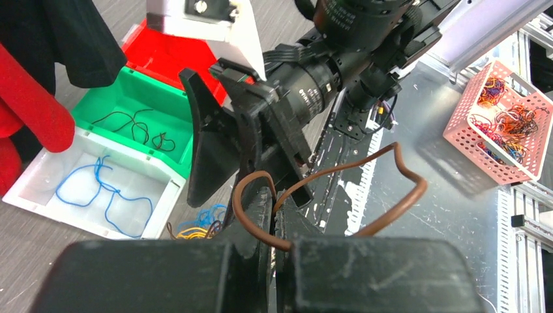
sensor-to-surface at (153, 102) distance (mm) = 493
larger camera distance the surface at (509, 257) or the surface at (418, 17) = surface at (509, 257)
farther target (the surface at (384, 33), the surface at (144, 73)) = surface at (144, 73)
